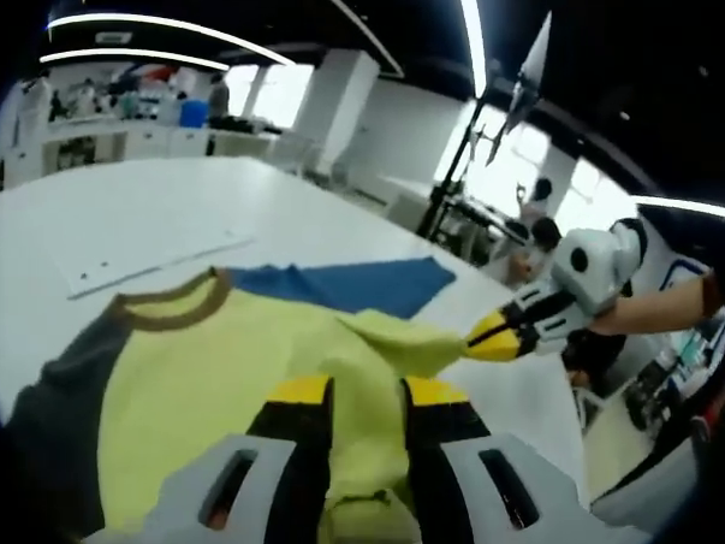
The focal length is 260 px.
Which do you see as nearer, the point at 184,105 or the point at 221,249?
the point at 221,249

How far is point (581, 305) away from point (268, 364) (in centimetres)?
28.5

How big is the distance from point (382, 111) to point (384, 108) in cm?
5.6

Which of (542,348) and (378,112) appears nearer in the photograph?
(542,348)

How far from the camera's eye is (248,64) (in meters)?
3.960

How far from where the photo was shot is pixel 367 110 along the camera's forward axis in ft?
13.687

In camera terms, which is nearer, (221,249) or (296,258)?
(221,249)

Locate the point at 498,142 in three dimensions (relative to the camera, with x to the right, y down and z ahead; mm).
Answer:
(880, -838, 1336)

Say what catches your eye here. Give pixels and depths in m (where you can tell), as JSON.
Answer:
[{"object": "garment", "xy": [233, 373], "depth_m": 0.162}, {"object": "brown-ribbed collar", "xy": [172, 305], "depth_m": 0.186}, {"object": "blue sleeve", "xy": [355, 284], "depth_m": 0.350}, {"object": "dark grey sleeve", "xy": [59, 402]}]

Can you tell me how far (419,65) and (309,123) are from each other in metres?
2.231

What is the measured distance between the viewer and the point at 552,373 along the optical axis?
31.8 cm

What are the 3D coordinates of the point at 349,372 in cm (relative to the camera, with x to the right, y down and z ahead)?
(-0.9, 6.6, 15.9)

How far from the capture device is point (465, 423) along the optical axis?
0.229ft

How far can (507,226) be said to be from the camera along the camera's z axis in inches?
26.69

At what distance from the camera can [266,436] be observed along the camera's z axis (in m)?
0.063

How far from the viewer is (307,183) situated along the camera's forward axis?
31.70 inches

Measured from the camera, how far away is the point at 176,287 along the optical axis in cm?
21.0

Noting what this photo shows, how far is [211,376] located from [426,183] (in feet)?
14.983
